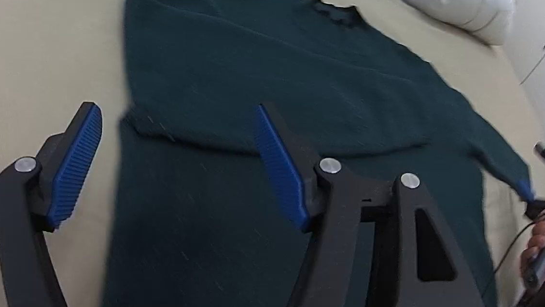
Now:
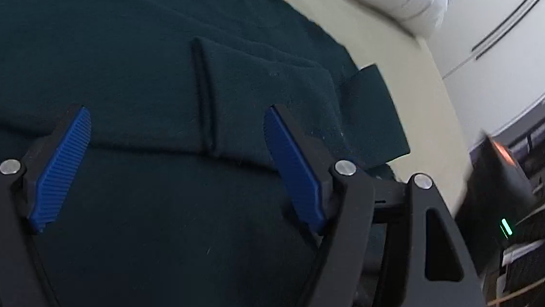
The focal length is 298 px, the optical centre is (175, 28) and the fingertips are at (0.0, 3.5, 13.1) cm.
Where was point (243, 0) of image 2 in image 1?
[345, 33]
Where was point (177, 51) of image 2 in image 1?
[306, 79]
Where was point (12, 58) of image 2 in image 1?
[189, 93]
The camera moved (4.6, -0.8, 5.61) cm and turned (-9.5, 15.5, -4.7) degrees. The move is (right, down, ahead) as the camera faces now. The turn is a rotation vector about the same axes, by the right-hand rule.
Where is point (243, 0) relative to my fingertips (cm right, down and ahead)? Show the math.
Match in image 1: (345, 33)
Lens distortion: too large to triangulate
Depth by eye ~ 32.5 cm
Right of the camera ~ 7.5 cm
Down from the camera ~ -3.2 cm
From the fingertips = (right, down, depth) - fingertips = (7.5, -3.2, 32.5) - (0.0, 3.5, 13.1) = (7.5, -6.7, 19.4) cm
Between the fingers? no
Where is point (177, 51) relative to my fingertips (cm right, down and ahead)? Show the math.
Match in image 1: (306, 79)
Lens distortion: too large to triangulate
Depth by eye ~ 22.6 cm
Right of the camera = (x - centre x) * depth / focal length = (177 - 175) * 22.6 / 298 = 0.2 cm
Down from the camera = (y - centre y) * depth / focal length = (51 - 28) * 22.6 / 298 = 1.7 cm
From the fingertips = (right, down, depth) - fingertips = (0.2, 1.7, 22.6) - (0.0, 3.5, 13.1) = (0.2, -1.8, 9.5) cm
Between the fingers? no
